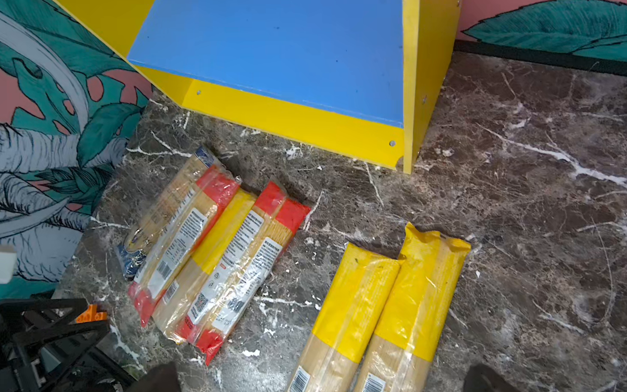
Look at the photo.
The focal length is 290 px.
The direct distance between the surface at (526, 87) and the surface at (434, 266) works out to 303 millimetres.
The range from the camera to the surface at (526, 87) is 451 millimetres.
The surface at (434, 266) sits 389 millimetres from the camera.
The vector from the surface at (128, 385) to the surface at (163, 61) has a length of 521 millimetres.
